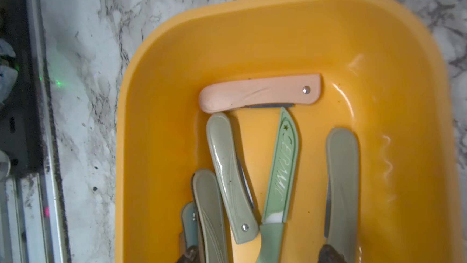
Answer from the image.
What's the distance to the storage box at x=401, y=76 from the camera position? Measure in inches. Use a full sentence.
Measured from the camera, the storage box at x=401, y=76 is 4 in away.

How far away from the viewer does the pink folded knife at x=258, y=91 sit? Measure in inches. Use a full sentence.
The camera sees the pink folded knife at x=258, y=91 at a depth of 6 in.

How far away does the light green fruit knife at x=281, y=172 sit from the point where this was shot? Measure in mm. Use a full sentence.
The light green fruit knife at x=281, y=172 is at a depth of 140 mm.

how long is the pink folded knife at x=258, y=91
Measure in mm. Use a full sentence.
From one end to the other, the pink folded knife at x=258, y=91 is roughly 97 mm.

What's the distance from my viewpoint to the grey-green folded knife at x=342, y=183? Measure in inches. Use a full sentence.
The distance between the lens and the grey-green folded knife at x=342, y=183 is 5 in.

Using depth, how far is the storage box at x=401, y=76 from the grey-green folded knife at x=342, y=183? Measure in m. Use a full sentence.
Measured point to point, the storage box at x=401, y=76 and the grey-green folded knife at x=342, y=183 are 0.07 m apart.

